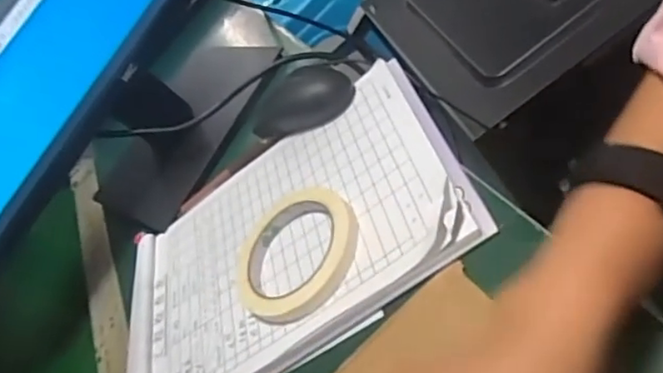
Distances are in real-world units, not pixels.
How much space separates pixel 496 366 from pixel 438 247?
0.413 feet

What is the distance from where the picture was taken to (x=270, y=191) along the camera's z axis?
20.45 inches

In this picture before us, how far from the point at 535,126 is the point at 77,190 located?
1.921 ft

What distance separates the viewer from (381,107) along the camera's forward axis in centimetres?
48.7

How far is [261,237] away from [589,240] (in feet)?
0.885

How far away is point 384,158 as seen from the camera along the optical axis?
45.2 centimetres

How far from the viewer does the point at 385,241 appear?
0.403 metres

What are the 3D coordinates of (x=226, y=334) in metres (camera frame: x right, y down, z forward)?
(-0.077, 0.109, 0.451)

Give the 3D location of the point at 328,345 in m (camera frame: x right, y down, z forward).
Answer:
(-0.002, 0.104, 0.397)

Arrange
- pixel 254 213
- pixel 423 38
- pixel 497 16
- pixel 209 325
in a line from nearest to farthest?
pixel 209 325 → pixel 254 213 → pixel 497 16 → pixel 423 38

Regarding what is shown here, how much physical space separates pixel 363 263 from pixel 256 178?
174 millimetres

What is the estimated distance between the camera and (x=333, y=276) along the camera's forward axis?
0.409 m

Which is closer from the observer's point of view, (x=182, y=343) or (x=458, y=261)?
(x=458, y=261)

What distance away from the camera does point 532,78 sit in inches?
22.69

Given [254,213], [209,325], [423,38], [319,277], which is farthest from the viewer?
[423,38]

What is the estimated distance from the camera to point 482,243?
0.364 metres

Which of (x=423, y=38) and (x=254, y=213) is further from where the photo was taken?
(x=423, y=38)

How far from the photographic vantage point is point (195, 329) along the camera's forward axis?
473 millimetres

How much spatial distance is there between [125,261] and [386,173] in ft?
1.014

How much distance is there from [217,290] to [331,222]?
0.116m

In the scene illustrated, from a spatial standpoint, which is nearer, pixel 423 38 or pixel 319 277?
pixel 319 277

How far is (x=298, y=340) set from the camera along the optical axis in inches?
16.01

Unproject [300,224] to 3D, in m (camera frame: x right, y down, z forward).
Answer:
(-0.024, 0.029, 0.467)
